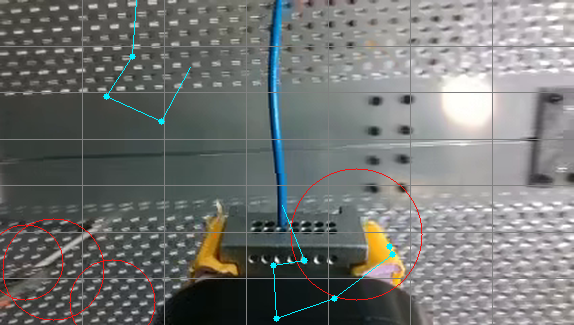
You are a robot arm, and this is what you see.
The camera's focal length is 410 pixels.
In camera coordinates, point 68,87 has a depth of 422 mm.
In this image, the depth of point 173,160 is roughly 432 mm.
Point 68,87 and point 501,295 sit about 511 mm from each other.
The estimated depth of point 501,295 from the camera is 448 mm.
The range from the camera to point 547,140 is 403 mm.
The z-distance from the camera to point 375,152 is 419 mm.
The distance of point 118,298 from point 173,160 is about 178 mm.
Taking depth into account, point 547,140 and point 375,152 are 166 mm apart.
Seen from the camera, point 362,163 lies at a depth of 422 mm.
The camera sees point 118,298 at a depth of 470 mm.
